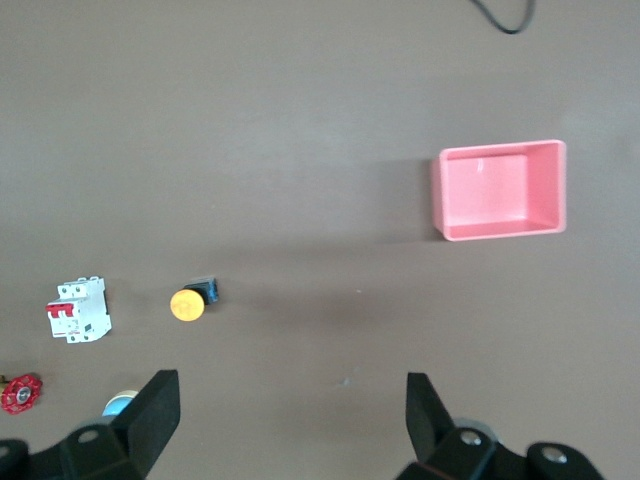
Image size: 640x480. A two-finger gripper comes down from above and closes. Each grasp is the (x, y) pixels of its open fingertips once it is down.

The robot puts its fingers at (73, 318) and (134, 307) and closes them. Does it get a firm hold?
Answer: No

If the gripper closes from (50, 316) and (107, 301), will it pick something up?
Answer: Yes

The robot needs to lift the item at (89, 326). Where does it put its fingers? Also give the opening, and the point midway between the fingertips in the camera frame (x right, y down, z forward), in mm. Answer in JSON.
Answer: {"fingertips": [[45, 312], [111, 311]], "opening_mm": 89, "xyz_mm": [-325, 94, 511]}

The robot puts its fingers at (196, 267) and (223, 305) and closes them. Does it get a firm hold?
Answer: No

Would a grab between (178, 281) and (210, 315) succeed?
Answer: Yes

